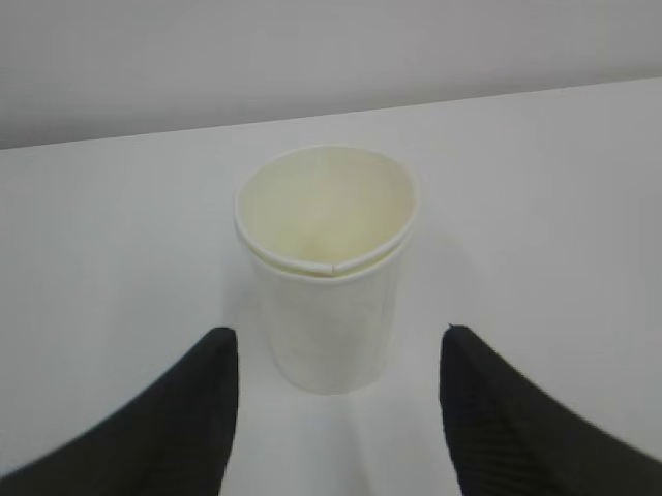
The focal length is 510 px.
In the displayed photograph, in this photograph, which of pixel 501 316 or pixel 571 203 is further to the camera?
pixel 571 203

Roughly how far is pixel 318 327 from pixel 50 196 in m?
0.247

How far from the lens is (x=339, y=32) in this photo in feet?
1.329

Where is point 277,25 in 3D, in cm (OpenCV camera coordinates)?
(-4.1, -15.8, 39.2)

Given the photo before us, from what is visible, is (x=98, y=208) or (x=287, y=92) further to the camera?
(x=287, y=92)

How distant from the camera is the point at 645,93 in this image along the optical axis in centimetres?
44.0

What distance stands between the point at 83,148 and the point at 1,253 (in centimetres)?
11.9

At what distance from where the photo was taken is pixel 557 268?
0.910 feet

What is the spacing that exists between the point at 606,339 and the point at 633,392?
0.093ft

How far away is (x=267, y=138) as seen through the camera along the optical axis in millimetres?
396

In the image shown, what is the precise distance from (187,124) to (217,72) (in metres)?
0.054

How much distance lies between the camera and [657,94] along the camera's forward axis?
439mm

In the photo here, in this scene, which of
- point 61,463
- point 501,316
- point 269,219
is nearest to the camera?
point 61,463

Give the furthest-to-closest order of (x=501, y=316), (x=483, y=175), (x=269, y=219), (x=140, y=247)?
1. (x=483, y=175)
2. (x=140, y=247)
3. (x=501, y=316)
4. (x=269, y=219)

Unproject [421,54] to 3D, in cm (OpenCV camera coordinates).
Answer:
(7.7, -15.0, 43.3)

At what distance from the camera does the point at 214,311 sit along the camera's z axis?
0.259 metres

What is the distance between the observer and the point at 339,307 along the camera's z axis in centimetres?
17.4

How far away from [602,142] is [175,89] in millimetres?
331

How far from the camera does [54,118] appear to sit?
0.409 meters

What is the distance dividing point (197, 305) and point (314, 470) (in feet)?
0.349

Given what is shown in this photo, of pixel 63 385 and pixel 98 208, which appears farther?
pixel 98 208

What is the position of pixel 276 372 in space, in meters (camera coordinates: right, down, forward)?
(-0.025, 0.064, 0.230)

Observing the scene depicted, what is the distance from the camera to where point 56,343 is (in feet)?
0.802
